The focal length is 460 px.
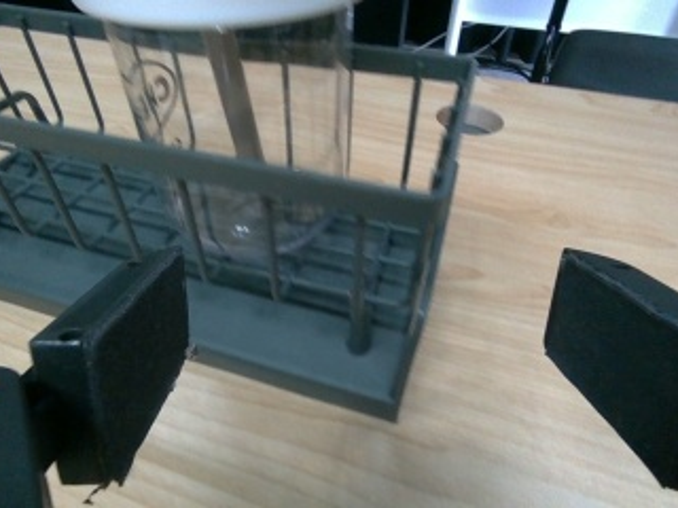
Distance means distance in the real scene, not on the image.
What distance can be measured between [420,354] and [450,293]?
1.58 inches

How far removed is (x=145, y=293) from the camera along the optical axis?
75 mm

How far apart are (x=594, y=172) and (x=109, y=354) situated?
0.318m

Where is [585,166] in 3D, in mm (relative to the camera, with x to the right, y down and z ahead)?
(163, -58, 309)

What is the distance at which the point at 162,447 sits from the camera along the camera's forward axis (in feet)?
0.544

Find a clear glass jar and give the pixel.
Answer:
(234, 117)

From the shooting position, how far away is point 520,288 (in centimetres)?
22.8

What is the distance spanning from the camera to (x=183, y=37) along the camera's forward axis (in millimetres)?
109

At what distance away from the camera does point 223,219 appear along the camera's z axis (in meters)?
0.145

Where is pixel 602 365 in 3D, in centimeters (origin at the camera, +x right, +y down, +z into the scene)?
(4.6, 1.9, 8.2)

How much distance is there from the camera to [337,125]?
0.146 meters

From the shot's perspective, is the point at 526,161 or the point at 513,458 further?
the point at 526,161

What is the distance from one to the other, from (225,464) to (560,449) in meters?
0.122

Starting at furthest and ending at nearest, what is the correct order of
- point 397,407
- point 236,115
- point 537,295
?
point 537,295, point 397,407, point 236,115

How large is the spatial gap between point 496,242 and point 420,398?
0.107 meters

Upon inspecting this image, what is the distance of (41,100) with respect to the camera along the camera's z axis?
36.3 cm

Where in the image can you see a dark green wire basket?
(191, 168)

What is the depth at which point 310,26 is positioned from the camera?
4.54 inches

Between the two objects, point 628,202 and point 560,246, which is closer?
point 560,246
